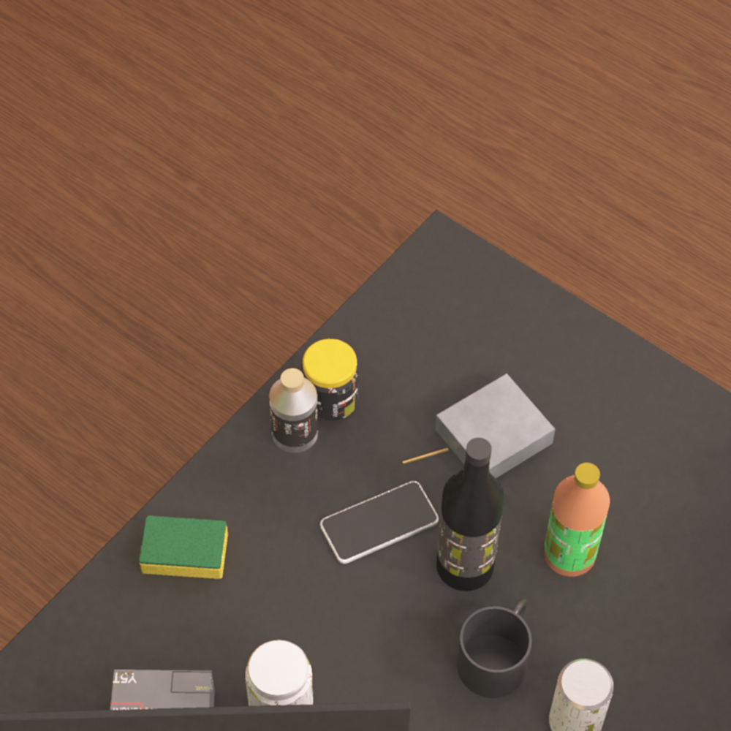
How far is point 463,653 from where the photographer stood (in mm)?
2186

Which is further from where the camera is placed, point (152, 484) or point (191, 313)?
point (191, 313)

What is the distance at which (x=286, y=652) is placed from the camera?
6.978ft

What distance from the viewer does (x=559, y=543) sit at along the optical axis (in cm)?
226.8

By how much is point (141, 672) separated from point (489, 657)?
17.31 inches

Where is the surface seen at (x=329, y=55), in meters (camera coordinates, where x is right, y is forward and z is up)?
(-0.081, 3.995, 0.696)

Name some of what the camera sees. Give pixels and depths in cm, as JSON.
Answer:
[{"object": "jar", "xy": [278, 675], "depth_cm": 211.0}]

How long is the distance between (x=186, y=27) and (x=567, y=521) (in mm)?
2168

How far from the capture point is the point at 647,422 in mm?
2458

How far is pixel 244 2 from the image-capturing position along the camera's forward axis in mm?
4084

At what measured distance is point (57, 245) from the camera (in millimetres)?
3696

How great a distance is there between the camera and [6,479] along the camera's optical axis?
3390 mm

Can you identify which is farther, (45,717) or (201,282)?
(201,282)

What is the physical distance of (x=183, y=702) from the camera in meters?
2.160

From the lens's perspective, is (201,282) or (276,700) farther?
(201,282)

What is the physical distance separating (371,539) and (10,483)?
124.3cm

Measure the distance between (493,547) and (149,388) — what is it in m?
1.401

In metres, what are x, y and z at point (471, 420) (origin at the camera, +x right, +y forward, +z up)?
(0.143, 2.412, -0.075)
